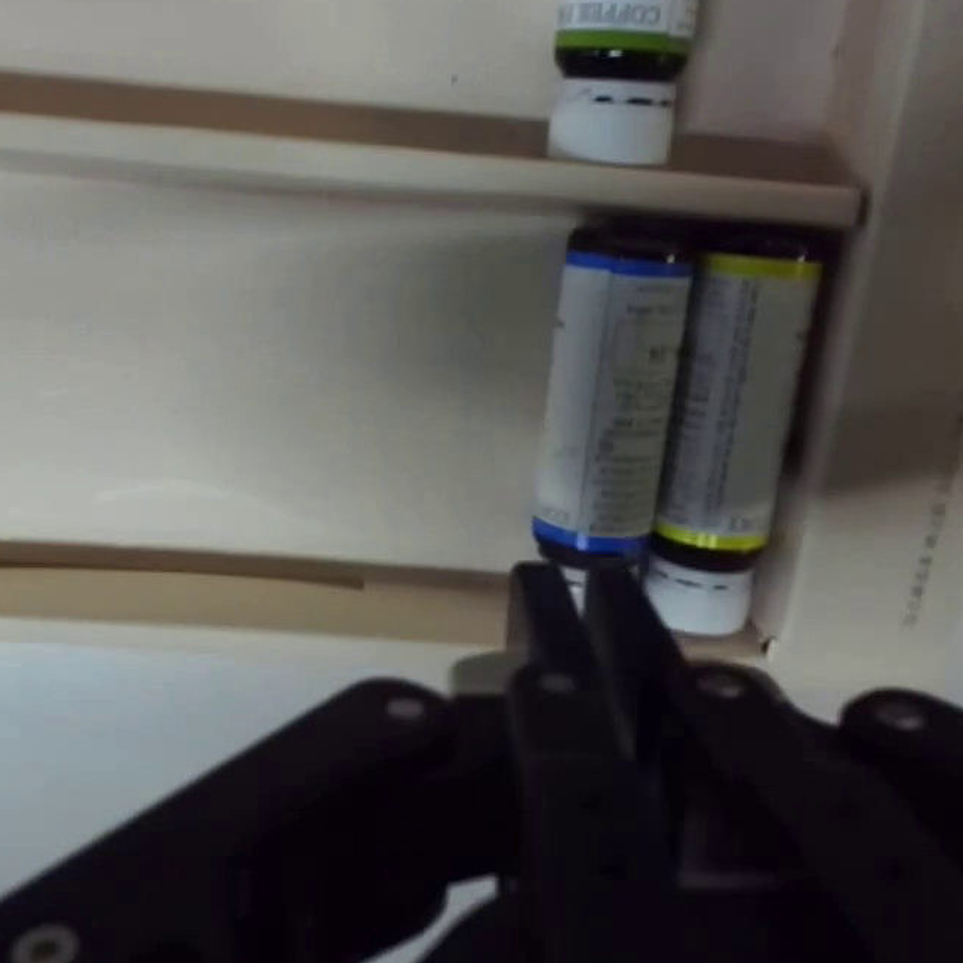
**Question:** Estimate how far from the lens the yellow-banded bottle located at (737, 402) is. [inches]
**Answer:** ~7.9 in

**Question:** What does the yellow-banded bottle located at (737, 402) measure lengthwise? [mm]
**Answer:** ~75 mm

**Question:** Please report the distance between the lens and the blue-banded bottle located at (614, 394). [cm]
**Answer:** ~19.7 cm

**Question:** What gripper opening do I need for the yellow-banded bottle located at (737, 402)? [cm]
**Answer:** ~2.1 cm

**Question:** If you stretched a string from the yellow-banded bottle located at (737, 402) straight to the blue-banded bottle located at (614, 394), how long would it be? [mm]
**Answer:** ~24 mm

